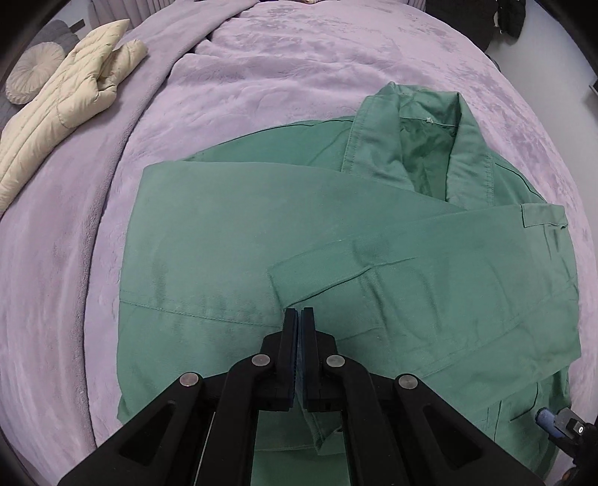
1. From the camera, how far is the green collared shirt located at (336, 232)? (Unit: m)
approximately 0.151 m
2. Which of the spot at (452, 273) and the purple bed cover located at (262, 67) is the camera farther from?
the purple bed cover located at (262, 67)
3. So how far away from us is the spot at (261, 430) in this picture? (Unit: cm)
approximately 11.0 cm
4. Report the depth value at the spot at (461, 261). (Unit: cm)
approximately 14.3 cm
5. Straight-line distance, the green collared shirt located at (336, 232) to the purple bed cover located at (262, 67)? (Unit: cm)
approximately 23.0 cm
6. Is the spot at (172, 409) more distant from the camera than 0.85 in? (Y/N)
Y
